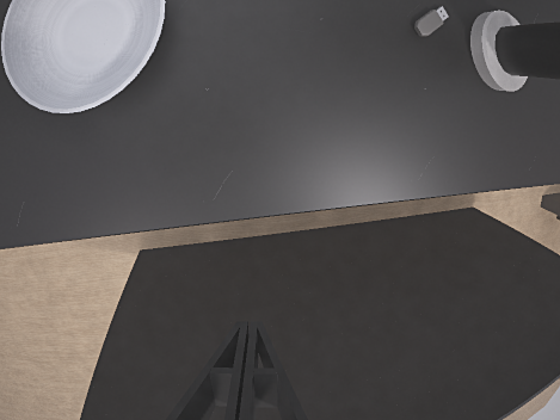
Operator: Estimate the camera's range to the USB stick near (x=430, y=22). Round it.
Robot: 23cm.
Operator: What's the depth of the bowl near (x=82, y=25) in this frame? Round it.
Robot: 18cm.
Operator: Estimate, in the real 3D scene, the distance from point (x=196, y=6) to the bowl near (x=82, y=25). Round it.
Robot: 9cm.
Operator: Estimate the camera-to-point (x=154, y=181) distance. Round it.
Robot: 24cm.
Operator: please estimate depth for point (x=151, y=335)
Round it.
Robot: 57cm.
